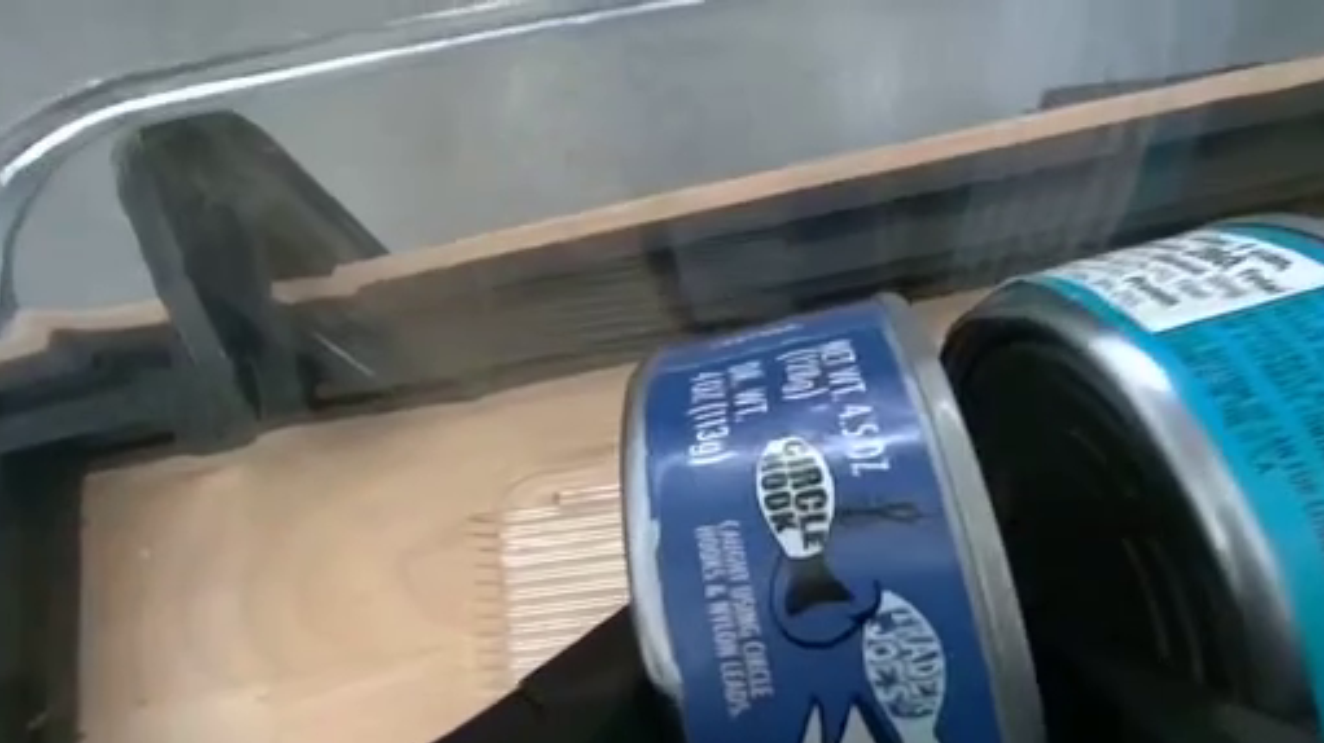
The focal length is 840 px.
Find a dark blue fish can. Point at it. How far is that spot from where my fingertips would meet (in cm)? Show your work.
Where the fingertips would meet: at (831, 621), depth ≈ 11.0 cm
Dark blue fish can: at (825, 651), depth ≈ 7.3 cm
Ahead = object depth - fingertip depth = 7.3 - 11.0 = -3.7 cm
Right of the fingertips ≈ -0.4 cm
Down from the fingertips ≈ -0.4 cm
Distance = √(ahead² + right² + down²) = √((-3.7)² + (-0.4)² + (-0.4)²) = 3.7 cm
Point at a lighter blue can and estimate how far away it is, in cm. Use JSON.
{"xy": [1265, 493], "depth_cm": 7.7}
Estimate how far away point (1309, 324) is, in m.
0.08
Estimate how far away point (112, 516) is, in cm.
17.2
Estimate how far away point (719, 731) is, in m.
0.07
